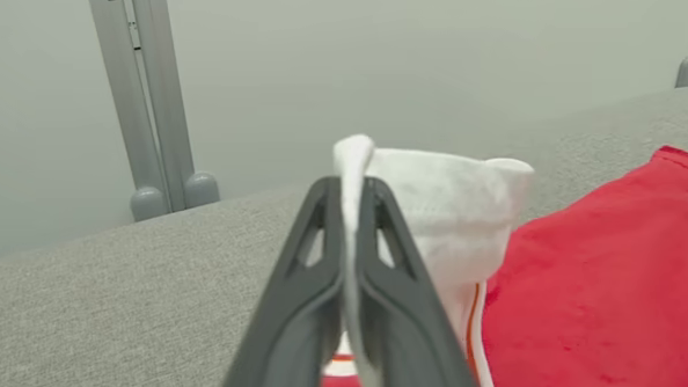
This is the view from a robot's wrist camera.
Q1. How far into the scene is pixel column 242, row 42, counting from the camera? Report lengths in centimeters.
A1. 66.6

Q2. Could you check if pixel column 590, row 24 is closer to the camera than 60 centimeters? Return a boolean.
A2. false

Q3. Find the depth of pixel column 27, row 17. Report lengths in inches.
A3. 21.8

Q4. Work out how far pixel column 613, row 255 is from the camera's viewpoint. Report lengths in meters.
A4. 0.278

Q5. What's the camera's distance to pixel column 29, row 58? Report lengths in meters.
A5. 0.571

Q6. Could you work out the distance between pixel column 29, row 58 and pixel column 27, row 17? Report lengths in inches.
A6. 1.6

